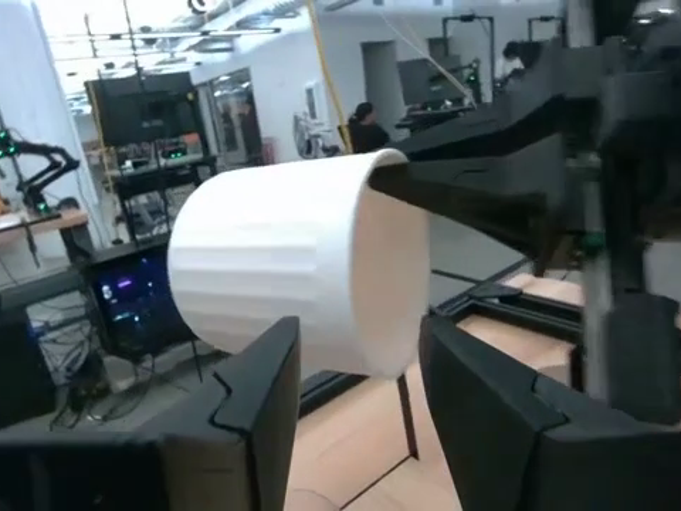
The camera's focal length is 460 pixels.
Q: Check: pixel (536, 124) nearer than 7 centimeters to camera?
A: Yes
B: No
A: B
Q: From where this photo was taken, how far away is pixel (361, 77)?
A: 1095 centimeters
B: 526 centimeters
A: B
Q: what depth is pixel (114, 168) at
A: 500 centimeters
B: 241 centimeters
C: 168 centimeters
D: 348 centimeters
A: B
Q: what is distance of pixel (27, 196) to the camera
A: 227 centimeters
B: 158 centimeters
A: A
